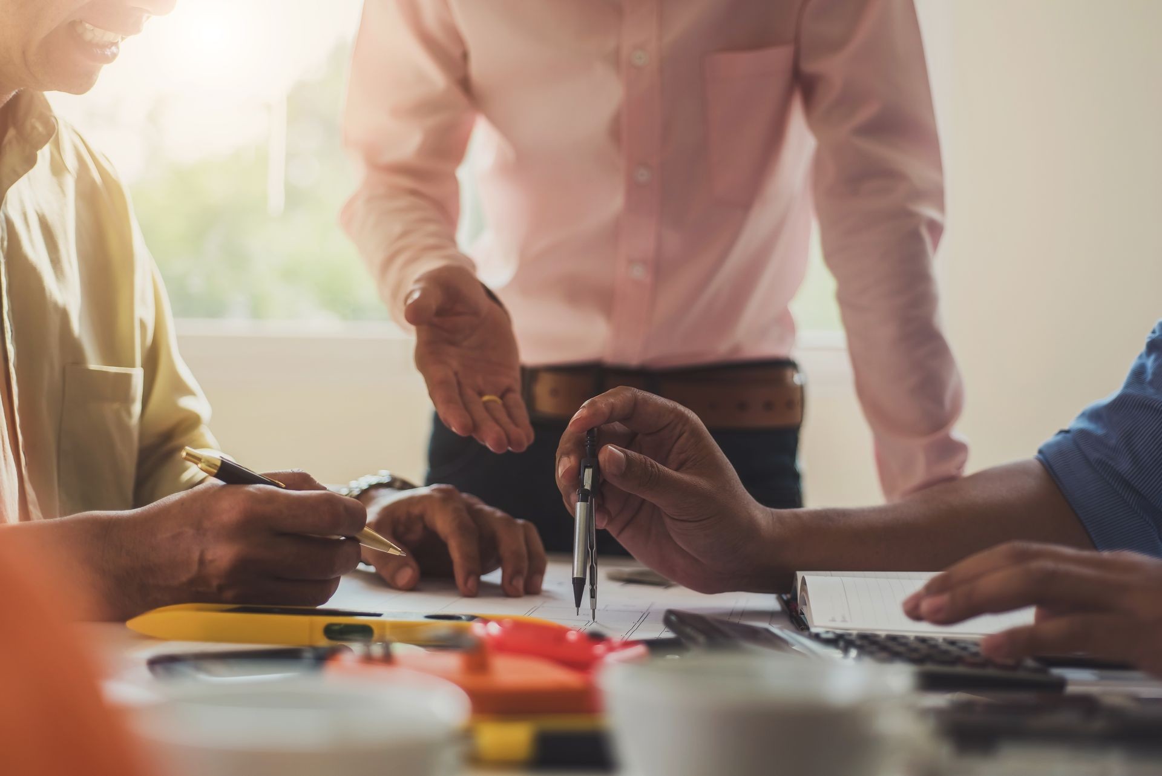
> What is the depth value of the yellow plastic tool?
~1.02 meters
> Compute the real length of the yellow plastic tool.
~0.27 meters
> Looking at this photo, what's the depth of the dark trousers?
~1.67 meters
